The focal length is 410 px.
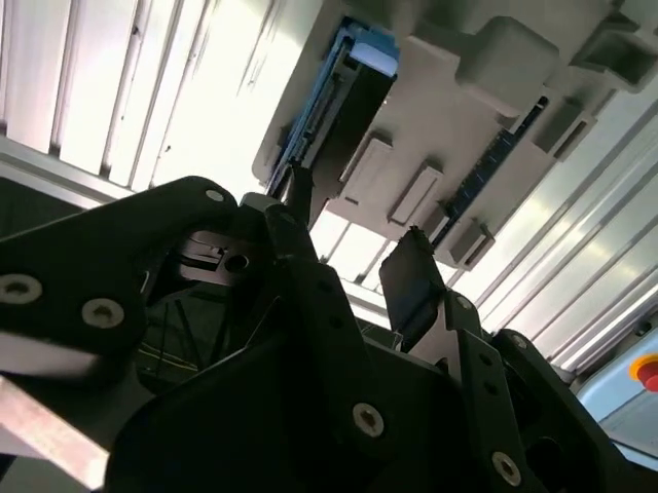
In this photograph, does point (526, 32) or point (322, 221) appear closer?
point (526, 32)

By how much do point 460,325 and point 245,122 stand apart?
0.252 metres

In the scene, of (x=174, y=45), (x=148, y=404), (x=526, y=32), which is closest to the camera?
(x=148, y=404)

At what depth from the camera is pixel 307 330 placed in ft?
0.247

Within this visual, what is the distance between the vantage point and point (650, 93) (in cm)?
29.7

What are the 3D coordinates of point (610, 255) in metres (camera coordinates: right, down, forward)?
(0.259, 0.010, 0.370)

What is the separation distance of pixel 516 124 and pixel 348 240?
0.532 feet

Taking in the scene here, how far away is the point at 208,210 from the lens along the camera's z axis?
96mm

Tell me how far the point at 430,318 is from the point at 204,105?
0.254m

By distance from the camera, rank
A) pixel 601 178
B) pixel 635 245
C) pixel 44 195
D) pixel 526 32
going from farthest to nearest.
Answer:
pixel 44 195 → pixel 635 245 → pixel 601 178 → pixel 526 32

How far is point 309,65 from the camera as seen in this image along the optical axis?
285 mm

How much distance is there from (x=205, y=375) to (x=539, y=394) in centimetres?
8.1

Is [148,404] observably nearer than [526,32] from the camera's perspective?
Yes

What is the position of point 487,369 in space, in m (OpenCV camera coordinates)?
(0.036, 0.028, 0.090)

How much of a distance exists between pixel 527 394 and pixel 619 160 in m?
0.306

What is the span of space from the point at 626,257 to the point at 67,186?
0.497 meters

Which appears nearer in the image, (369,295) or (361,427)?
(361,427)

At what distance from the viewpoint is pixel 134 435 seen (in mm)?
54

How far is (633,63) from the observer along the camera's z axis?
0.253 metres

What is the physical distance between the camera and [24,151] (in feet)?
1.050

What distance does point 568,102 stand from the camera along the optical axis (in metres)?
0.293

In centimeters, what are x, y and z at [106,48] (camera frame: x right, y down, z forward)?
(-15.4, -13.7, 28.3)

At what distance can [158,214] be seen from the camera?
0.286 ft
